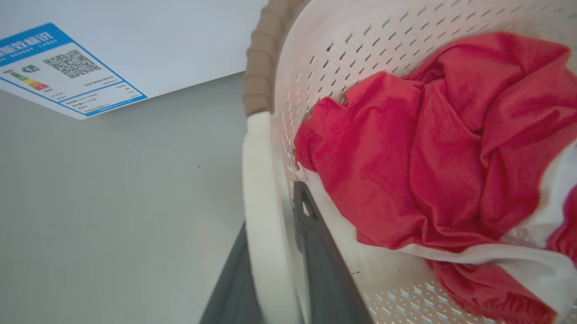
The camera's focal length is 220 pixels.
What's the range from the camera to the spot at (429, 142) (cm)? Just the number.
18.4
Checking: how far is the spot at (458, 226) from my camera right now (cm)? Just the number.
17.8
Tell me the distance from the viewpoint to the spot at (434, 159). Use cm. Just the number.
18.3
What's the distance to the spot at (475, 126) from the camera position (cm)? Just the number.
17.6
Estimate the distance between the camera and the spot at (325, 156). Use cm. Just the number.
18.9
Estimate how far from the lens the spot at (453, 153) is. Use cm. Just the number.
18.2
